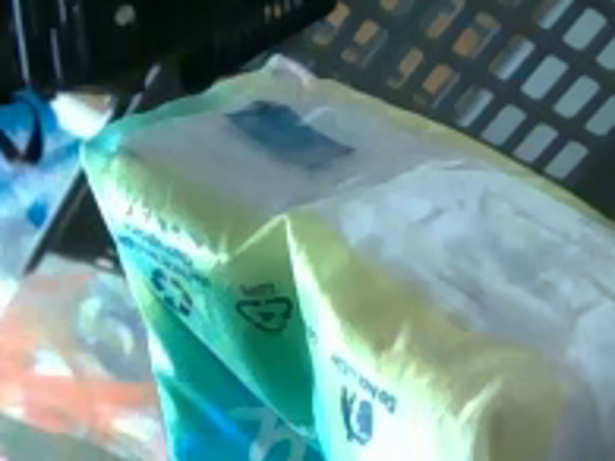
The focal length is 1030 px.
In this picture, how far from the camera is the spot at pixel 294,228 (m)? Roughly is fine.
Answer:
0.09 m.
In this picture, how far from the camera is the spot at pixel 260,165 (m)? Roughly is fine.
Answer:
0.10 m.
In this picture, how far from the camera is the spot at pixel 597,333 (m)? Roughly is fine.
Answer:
0.08 m.
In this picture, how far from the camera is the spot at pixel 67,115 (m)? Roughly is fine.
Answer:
0.38 m.
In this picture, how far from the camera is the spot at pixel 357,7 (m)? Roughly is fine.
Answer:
0.52 m.
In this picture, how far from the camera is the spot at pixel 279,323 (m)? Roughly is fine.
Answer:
0.09 m.
